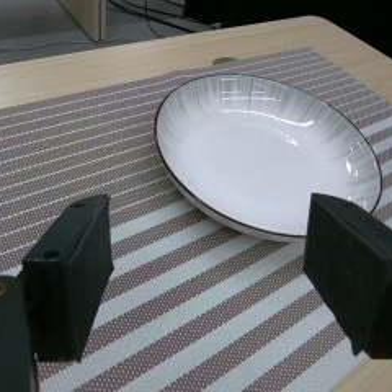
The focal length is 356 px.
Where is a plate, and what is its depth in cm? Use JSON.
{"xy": [262, 151], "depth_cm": 31.4}
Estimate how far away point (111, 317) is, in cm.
20.3
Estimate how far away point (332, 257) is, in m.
0.089
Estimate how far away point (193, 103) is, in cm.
31.5
